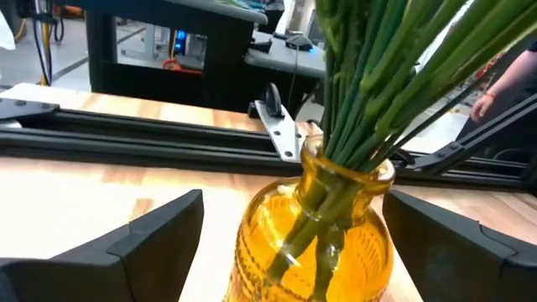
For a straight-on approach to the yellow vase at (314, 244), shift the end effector 0.4 centimetres right and 0.0 centimetres down.
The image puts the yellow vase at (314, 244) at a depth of 8.4 centimetres.
